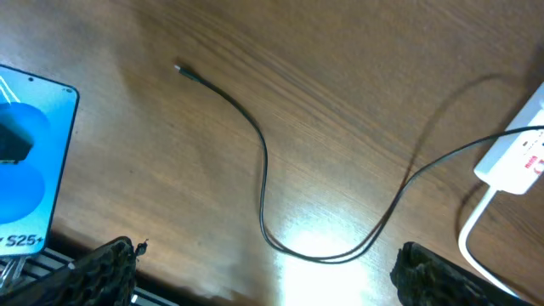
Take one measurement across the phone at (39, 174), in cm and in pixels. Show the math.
Real size: about 15.6 cm
Endpoints: (39, 76), (39, 251)
Size in pixels = 251 - 76 = 175 px
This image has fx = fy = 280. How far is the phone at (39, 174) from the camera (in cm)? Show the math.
Depth = focal length * real size / size in pixels = 280 * 15.6 / 175 = 25.0 cm
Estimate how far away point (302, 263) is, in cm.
39.7
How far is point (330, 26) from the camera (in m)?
0.32
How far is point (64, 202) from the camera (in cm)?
36.8
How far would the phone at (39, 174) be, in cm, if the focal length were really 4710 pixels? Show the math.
Depth = focal length * real size / size in pixels = 4710 * 15.6 / 175 = 419.9 cm
